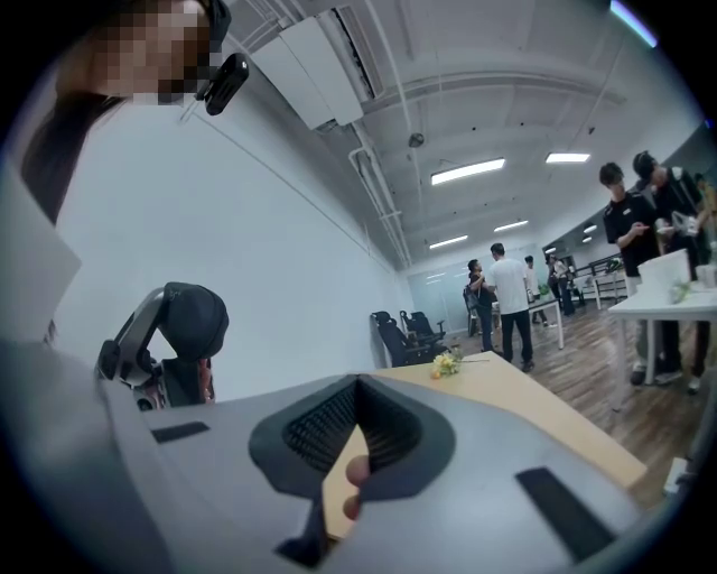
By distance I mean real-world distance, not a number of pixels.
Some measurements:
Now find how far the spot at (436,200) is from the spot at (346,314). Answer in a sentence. The actual distance between the spot at (346,314) and the spot at (436,200) is close to 3.73 meters.
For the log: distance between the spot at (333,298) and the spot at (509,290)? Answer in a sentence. Between the spot at (333,298) and the spot at (509,290), the distance is 2.24 meters.
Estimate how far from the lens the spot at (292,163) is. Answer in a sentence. The spot at (292,163) lies at roughly 1.19 meters from the camera.
